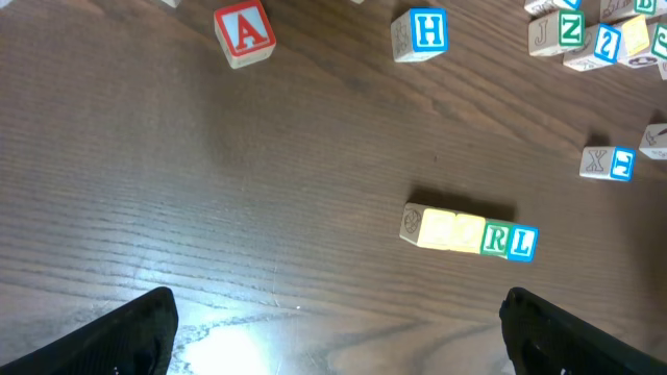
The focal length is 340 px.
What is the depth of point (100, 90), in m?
0.210
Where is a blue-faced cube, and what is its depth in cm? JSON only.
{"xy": [420, 34], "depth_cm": 24.0}
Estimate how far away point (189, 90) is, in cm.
22.6
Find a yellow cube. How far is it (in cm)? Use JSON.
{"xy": [469, 223], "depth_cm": 27.0}
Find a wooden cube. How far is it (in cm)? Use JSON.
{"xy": [244, 32], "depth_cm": 20.4}
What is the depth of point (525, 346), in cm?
8.4
